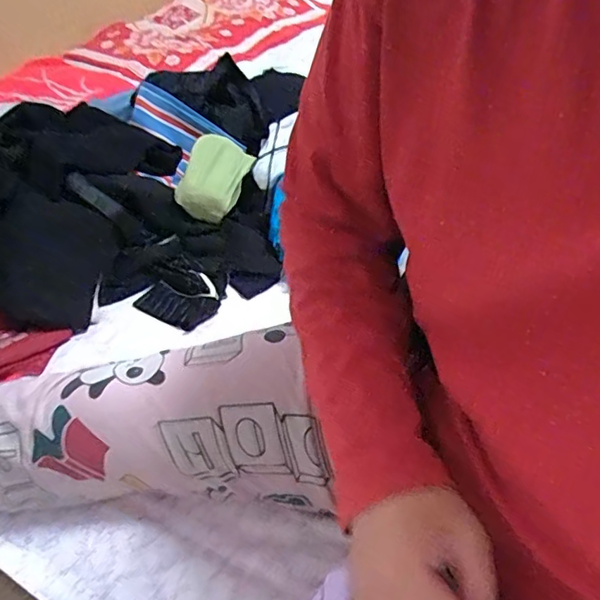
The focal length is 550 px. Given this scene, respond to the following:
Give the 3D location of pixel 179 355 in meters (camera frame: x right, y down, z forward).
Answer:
(-0.105, 0.049, 0.478)

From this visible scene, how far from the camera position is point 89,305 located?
28.40 inches

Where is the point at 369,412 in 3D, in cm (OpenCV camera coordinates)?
(4.3, 6.9, 33.8)

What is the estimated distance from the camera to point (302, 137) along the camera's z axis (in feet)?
1.187

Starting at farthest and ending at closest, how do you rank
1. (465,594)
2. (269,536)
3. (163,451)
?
(269,536), (163,451), (465,594)

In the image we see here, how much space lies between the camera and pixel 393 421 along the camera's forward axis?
333mm

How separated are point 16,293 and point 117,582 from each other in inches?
14.99

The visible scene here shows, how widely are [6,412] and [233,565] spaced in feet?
0.779

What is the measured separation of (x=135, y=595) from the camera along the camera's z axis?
1.509 ft

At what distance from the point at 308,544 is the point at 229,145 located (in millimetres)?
581

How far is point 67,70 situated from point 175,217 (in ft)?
2.120

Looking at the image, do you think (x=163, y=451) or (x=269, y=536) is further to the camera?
(x=269, y=536)

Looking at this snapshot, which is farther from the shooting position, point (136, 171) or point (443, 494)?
point (136, 171)

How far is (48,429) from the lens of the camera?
1.466 feet

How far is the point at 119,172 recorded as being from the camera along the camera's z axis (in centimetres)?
76.0

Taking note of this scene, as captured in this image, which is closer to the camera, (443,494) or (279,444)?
(443,494)

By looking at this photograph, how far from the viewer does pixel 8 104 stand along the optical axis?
1.185m

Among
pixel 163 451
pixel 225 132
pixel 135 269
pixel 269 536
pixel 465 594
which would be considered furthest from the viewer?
pixel 225 132

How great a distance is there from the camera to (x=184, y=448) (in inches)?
17.39

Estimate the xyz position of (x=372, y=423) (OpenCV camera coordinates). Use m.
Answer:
(0.045, 0.076, 0.336)

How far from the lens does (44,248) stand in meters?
0.689

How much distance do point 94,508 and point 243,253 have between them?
14.81 inches

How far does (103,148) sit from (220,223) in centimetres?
19.2
